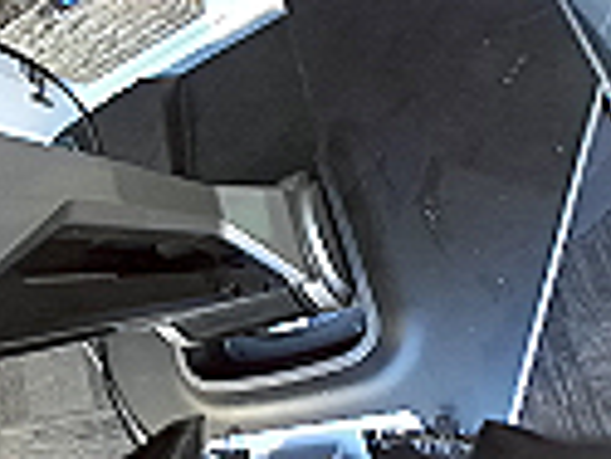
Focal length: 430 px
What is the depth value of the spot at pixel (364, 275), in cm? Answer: about 37.1 centimeters
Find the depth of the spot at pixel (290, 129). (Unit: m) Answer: about 0.487 meters
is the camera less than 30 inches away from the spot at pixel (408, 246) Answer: yes
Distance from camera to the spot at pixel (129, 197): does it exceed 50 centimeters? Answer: no
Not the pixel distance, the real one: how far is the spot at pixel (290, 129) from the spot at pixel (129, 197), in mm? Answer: about 316 millimeters
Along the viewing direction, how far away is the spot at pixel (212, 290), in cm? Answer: about 24.5 centimeters
